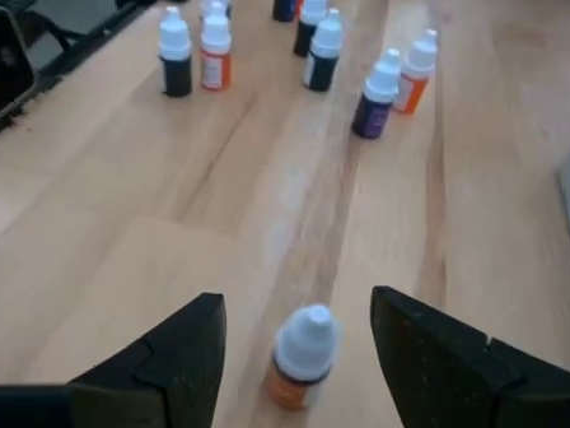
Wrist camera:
If the image were spun half a turn in its own plane, would the orange label at (214,61) lie to the right or left of the white cap at (307,336)? right
To help someone find the orange label at (214,61), should I tell them to look left of the white cap at (307,336) in the image? yes
